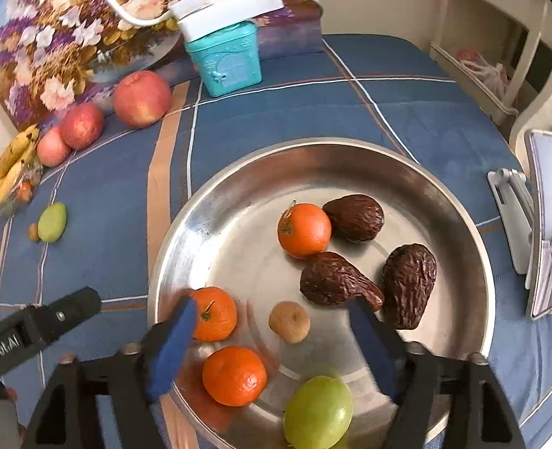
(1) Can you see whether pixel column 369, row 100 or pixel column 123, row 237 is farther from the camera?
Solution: Pixel column 369, row 100
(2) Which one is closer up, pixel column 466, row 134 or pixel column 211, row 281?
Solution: Pixel column 211, row 281
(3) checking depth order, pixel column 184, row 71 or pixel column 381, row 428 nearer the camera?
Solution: Pixel column 381, row 428
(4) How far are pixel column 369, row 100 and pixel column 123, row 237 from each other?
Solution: 0.295 meters
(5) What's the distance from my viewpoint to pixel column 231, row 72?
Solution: 0.246 meters
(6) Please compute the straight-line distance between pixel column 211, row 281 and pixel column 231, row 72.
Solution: 0.235 meters
